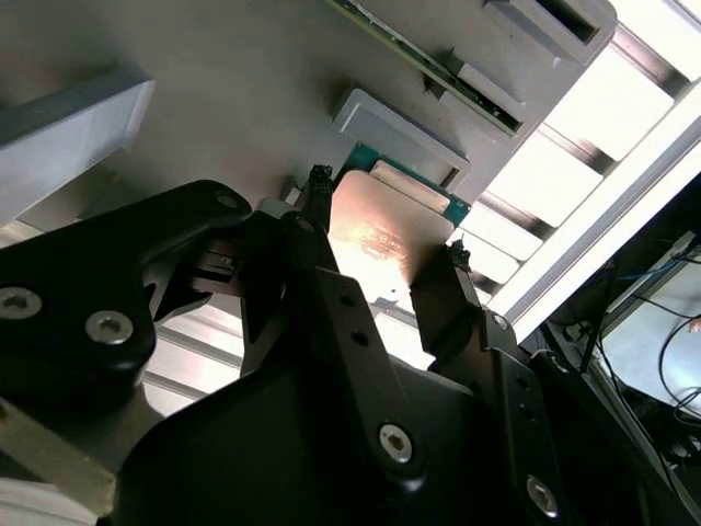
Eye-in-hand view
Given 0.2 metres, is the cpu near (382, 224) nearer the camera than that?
Yes

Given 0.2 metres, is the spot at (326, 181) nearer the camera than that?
Yes

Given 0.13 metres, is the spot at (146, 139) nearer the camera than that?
No

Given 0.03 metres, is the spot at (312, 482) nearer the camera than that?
No

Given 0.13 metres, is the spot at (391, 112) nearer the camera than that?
No

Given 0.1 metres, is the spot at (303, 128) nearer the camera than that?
No

